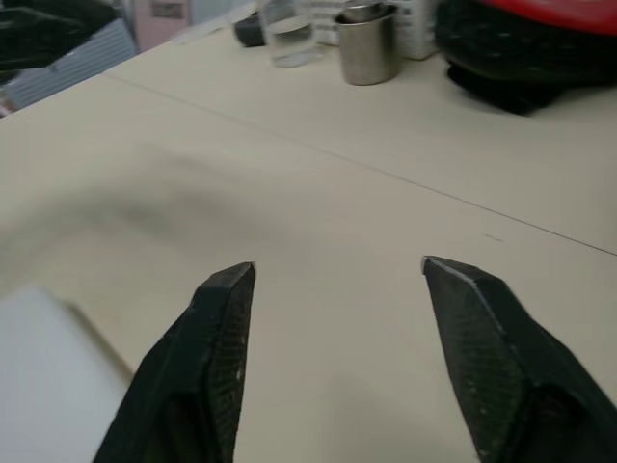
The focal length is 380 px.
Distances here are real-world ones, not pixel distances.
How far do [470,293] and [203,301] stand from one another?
0.172 ft

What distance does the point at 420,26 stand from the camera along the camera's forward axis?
42.6cm

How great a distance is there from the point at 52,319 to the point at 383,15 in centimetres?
41.0

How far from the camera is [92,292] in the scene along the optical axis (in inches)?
10.92

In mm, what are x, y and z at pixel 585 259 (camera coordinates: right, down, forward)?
(165, 16, 219)

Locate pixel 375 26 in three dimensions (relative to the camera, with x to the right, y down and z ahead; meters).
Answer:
(0.074, -0.213, 0.387)

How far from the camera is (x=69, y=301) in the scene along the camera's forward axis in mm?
276

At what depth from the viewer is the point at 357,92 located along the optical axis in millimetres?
440

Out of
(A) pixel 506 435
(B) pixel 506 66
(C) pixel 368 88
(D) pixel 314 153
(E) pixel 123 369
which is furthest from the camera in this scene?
(C) pixel 368 88

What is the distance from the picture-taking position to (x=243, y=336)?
0.276 feet

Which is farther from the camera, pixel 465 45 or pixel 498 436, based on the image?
pixel 465 45

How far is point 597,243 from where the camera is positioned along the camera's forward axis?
0.738 ft

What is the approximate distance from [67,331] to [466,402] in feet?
0.867

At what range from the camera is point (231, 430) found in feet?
0.232

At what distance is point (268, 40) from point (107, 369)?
1.478 ft

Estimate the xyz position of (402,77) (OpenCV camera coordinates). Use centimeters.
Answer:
(11.6, -18.2, 44.2)

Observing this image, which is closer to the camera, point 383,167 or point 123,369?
point 123,369

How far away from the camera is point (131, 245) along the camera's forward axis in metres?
0.311

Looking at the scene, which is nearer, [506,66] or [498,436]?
[498,436]

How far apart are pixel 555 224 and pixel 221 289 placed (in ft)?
0.802

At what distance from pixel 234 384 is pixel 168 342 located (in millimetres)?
16

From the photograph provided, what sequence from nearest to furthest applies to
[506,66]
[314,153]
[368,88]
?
[506,66] → [314,153] → [368,88]

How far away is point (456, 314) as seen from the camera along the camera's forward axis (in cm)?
8.2
